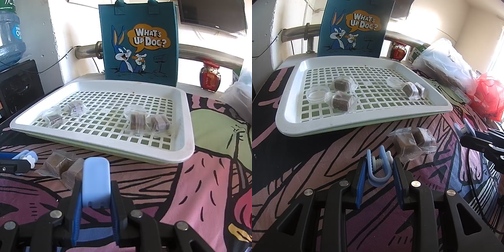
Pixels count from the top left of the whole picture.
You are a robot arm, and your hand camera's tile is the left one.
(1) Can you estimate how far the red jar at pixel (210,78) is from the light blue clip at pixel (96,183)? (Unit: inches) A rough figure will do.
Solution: 21 inches
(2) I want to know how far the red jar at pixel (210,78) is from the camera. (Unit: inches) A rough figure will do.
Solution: 18 inches
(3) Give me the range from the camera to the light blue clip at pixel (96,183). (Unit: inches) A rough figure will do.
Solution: 4 inches
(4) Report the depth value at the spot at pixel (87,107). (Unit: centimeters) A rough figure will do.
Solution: 30 centimeters
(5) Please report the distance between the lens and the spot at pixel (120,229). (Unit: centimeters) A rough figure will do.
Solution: 6 centimeters
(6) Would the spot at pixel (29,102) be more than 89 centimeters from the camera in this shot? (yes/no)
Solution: no
